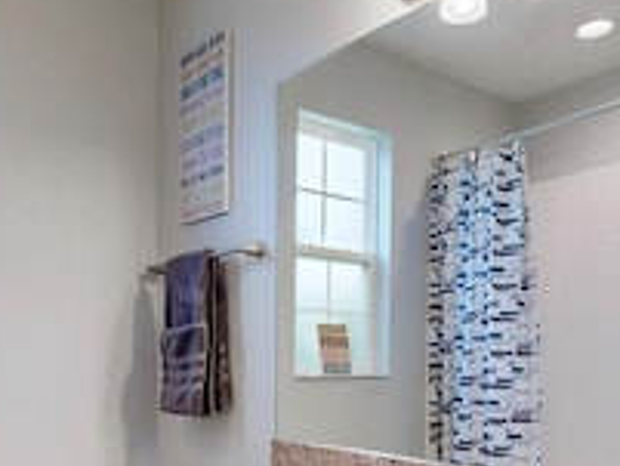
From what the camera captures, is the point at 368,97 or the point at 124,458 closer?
the point at 368,97

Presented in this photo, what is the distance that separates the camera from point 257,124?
2212 mm

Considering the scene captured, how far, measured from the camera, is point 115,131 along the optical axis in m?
2.63

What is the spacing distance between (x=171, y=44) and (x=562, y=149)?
1647mm

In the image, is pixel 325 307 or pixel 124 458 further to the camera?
pixel 124 458

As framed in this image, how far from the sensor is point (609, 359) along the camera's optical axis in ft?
4.43

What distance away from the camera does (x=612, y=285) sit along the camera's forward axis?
1369mm

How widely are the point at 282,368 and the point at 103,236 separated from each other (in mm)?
914

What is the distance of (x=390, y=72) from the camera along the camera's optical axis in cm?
188

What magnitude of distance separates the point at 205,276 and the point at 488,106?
102 centimetres

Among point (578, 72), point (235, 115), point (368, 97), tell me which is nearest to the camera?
point (578, 72)

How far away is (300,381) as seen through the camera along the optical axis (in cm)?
199

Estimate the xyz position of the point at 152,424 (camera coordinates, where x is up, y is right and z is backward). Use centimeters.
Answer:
(-72, -60, -254)

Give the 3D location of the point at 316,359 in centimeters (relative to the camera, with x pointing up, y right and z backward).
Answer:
(-36, 1, -197)

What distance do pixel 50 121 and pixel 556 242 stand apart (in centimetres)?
175

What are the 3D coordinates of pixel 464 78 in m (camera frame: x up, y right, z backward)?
(0.33, 0.33, -1.72)

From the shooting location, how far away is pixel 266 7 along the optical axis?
7.38 ft

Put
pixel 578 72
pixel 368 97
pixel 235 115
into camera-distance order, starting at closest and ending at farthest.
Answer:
pixel 578 72
pixel 368 97
pixel 235 115

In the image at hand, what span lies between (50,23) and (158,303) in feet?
3.37

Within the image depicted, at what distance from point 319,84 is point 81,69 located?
1.00 m

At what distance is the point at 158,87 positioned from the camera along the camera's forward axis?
275cm

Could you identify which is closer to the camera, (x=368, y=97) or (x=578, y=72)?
(x=578, y=72)

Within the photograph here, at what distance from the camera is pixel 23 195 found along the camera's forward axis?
2.37 metres
